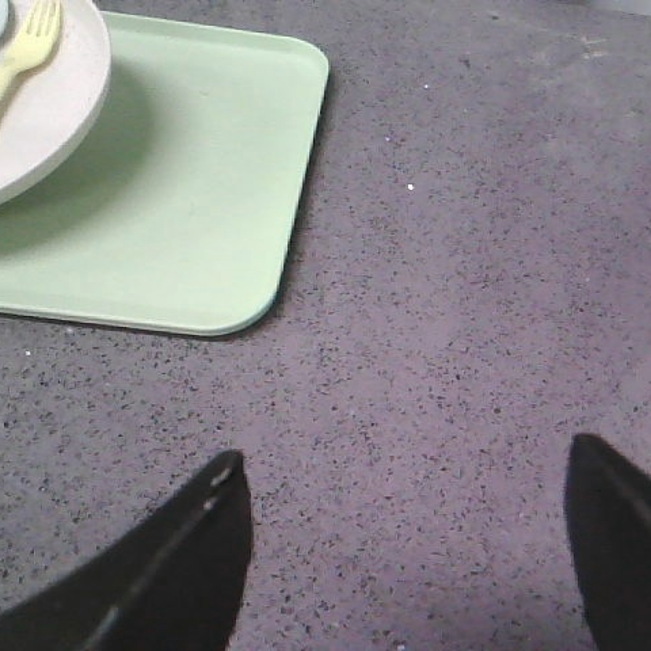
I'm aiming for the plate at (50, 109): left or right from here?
left
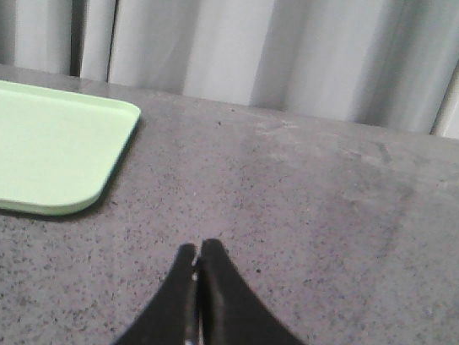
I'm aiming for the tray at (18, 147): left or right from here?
left
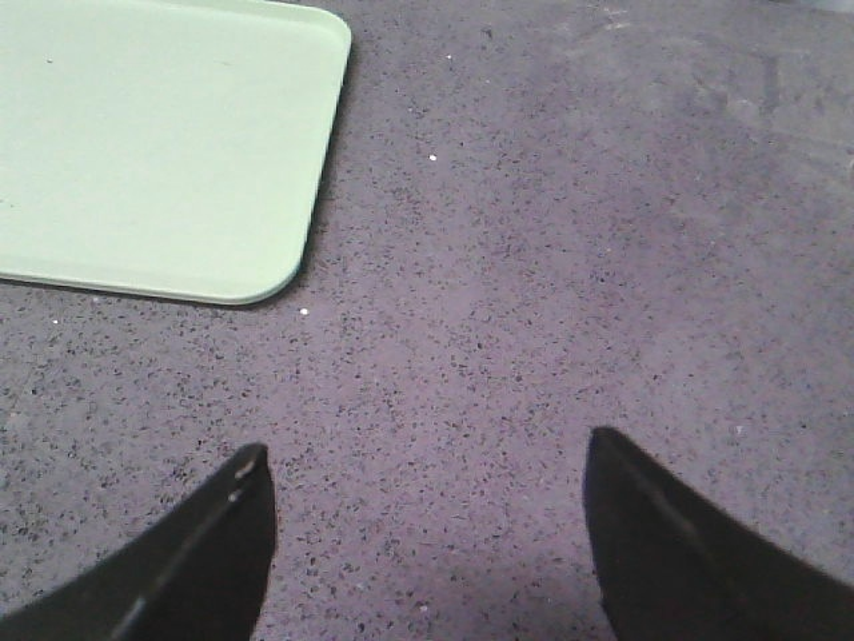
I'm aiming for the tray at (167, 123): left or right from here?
left
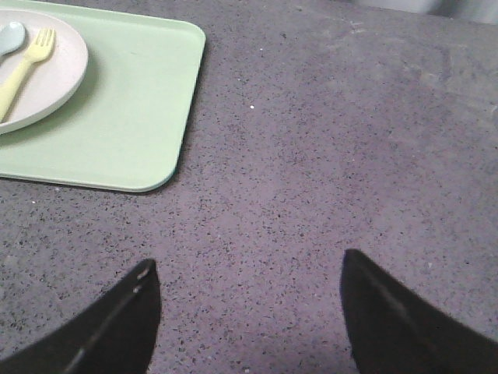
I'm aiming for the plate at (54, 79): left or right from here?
left
